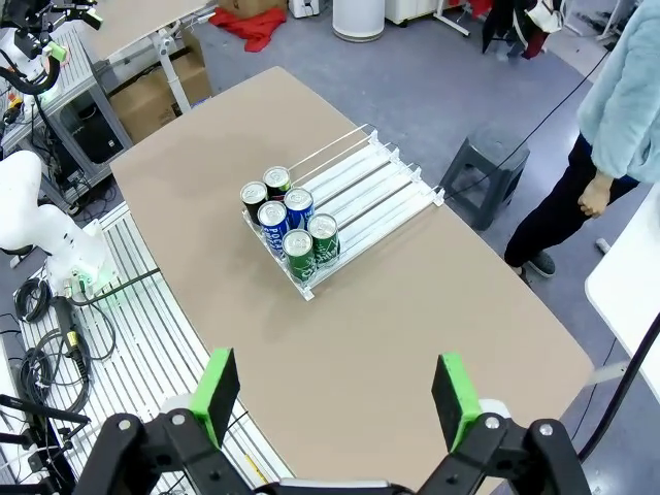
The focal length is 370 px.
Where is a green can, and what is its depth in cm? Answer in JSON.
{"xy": [299, 244], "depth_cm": 61.8}
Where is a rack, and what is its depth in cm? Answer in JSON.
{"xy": [372, 193], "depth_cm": 81.9}
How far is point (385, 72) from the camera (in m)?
2.264
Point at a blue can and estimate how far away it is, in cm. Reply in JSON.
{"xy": [271, 213], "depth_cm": 64.6}
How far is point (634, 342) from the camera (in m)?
0.639
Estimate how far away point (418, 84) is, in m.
2.215
